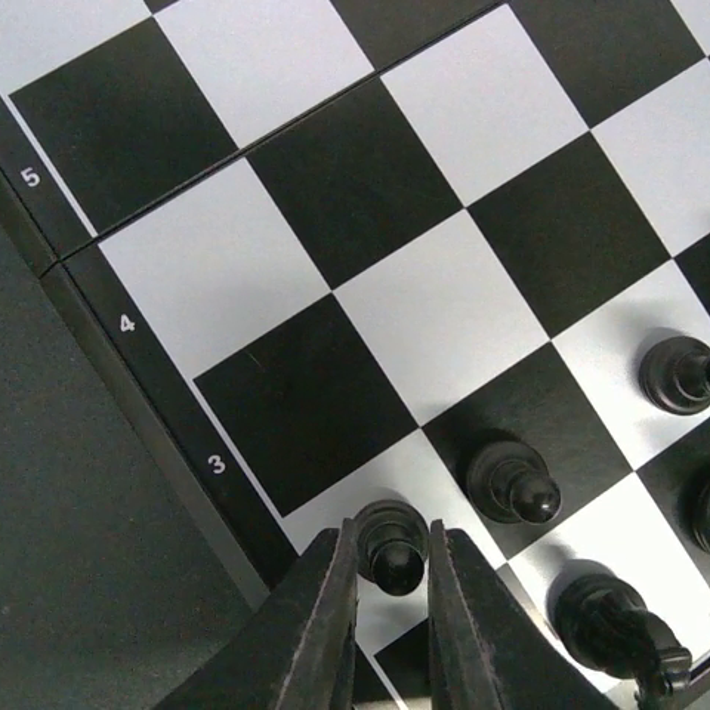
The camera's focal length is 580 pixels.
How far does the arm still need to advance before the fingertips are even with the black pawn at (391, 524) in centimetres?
The black pawn at (391, 524) is 1.1 cm ahead.
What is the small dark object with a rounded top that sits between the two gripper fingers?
It is a black chess pawn.
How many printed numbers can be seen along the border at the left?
Three printed numbers can be seen there.
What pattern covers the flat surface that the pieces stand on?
It has a checkered pattern of black and white squares.
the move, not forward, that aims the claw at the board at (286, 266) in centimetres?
Slide 2.1 cm left and 3.9 cm up.
